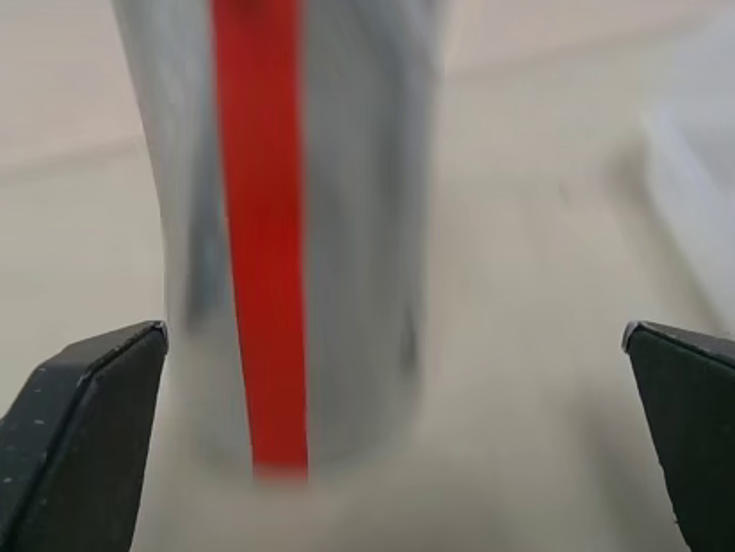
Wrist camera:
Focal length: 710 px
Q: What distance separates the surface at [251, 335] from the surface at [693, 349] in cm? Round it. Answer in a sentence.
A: That's roughly 6 centimetres.
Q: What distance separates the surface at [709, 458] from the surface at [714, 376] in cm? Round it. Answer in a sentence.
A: That's roughly 1 centimetre.
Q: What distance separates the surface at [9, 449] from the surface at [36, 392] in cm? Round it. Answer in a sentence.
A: That's roughly 1 centimetre.
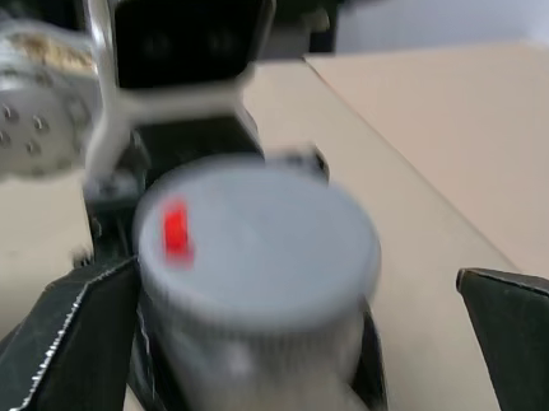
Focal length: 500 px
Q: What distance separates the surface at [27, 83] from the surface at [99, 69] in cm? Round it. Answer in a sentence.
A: That's roughly 7 centimetres.
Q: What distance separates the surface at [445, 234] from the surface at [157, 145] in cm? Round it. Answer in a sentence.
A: That's roughly 30 centimetres.
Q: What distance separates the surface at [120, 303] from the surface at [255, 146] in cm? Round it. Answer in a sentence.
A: That's roughly 8 centimetres.
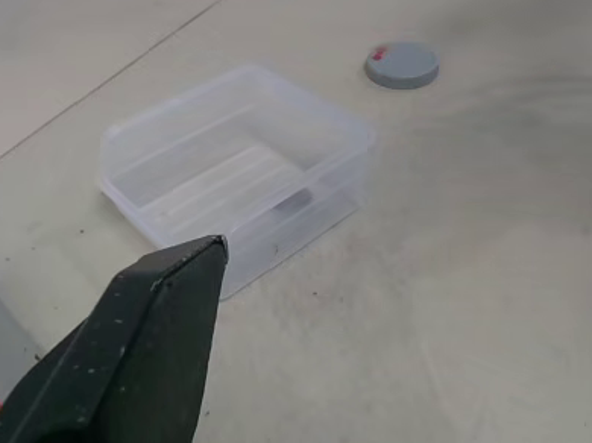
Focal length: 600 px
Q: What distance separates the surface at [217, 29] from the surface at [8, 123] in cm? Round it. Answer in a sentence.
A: That's roughly 17 centimetres.
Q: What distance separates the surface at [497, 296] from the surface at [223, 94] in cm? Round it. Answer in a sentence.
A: That's roughly 21 centimetres.
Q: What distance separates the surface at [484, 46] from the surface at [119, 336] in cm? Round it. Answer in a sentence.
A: That's roughly 42 centimetres.
